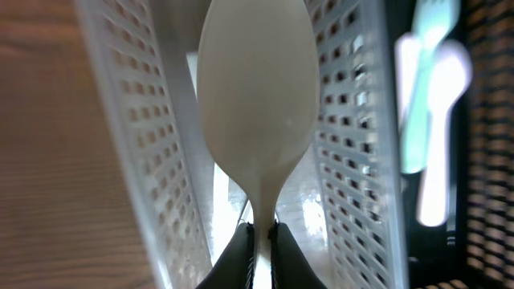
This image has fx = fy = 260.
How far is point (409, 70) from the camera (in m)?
0.206
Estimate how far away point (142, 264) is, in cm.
21.3
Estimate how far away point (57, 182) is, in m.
0.193
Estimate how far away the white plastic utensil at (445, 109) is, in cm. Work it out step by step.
Real span ≈ 15.6 cm
Edge pixels: (425, 225), (457, 42)
Apparent span = √((457 − 425)² + (225 − 42)²) = 186 px
Depth = focal length × real span / apparent span = 260 × 15.6 / 186 = 21.8 cm
